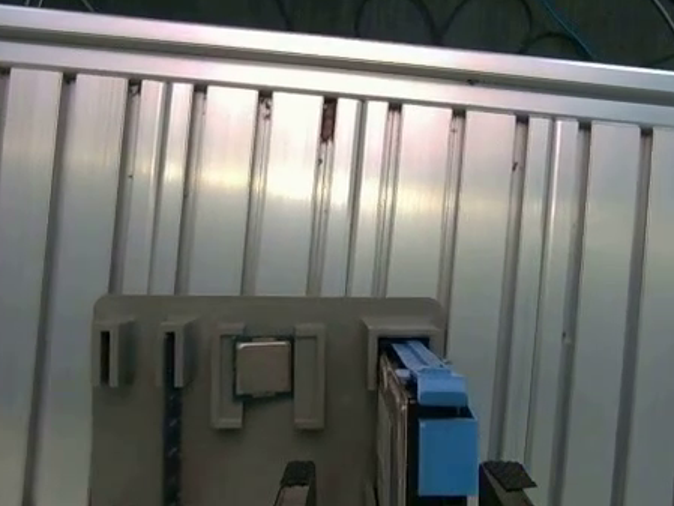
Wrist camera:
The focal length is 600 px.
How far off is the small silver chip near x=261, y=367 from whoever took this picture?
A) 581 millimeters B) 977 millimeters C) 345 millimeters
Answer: C
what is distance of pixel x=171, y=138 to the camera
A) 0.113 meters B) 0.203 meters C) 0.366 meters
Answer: C
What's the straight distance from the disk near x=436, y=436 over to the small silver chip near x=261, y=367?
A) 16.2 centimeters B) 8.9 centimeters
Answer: A
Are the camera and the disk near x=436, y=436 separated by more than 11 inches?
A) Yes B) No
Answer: B
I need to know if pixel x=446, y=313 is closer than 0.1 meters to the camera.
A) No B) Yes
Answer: A
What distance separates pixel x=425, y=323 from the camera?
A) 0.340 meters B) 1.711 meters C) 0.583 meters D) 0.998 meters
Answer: A
